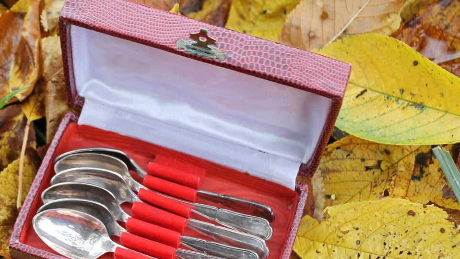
* **the yellow leaf at pixel [388, 247] distance from the silver spoon at pixel [99, 242]:** 0.14 m
* **the brass clasp plate at pixel [201, 46] end-to-end length:** 0.02 m
